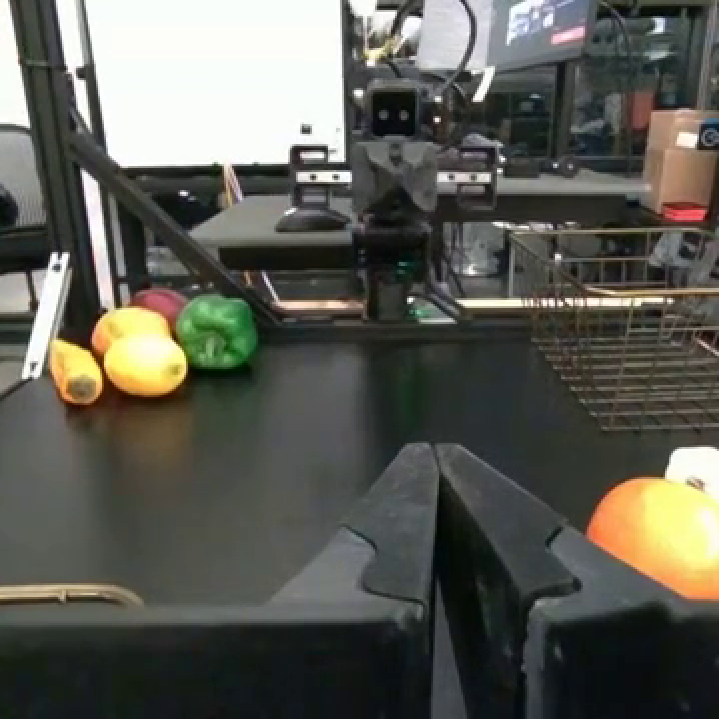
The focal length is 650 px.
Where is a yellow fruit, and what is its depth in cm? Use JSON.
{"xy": [143, 357], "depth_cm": 59.5}
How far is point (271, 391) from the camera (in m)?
0.621
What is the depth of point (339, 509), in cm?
42.8
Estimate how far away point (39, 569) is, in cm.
37.3
